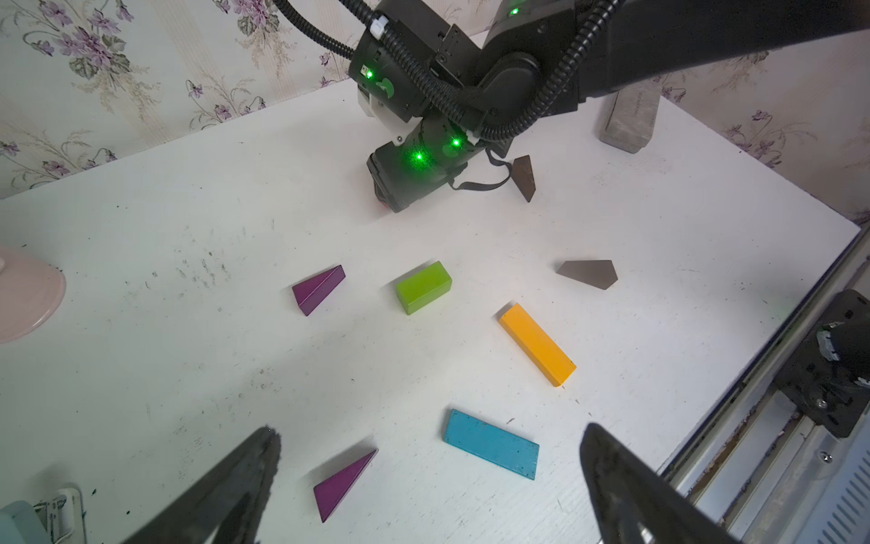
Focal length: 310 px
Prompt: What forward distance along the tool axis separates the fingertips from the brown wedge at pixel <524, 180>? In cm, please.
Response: Roughly 39.5 centimeters ahead of the tips.

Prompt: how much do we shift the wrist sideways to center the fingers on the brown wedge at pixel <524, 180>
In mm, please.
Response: Approximately 140 millimeters right.

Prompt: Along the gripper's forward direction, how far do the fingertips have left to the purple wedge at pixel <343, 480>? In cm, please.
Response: The purple wedge at pixel <343, 480> is 9.7 centimeters ahead.

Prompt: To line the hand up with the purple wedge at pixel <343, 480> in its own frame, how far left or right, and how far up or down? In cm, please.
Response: The in-plane displacement from the gripper axis to the purple wedge at pixel <343, 480> amounts to 7.6 centimeters left and 18.8 centimeters down.

